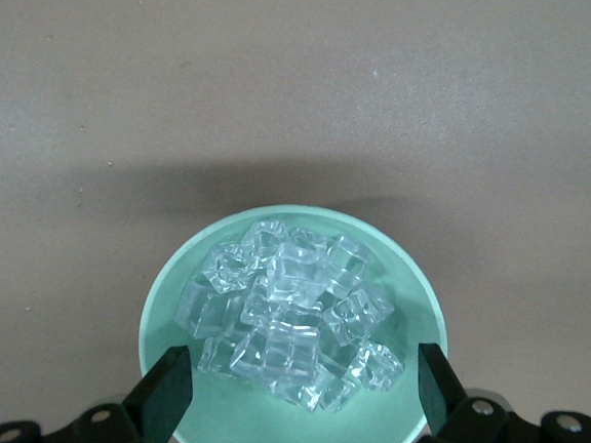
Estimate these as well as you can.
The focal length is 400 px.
Is the end effector positioned to the right of the bowl @ <233, 416>? Reply YES or NO. YES
In this image, should the gripper shift left or right to narrow the gap between itself and the ice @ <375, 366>? right
If the camera-carrying gripper advances 20mm, do the fingertips stop short of the point even with the bowl @ <233, 416>? Reply YES or NO. YES
